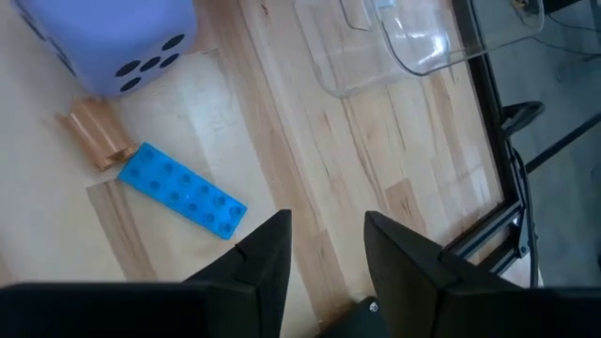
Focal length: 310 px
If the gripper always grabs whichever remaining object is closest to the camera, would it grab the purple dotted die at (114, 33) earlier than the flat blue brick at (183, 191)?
Yes.

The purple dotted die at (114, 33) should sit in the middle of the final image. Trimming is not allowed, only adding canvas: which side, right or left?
Left.

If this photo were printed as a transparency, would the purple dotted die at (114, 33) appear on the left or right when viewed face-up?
Left.

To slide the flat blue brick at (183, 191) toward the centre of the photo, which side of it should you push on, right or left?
Left.

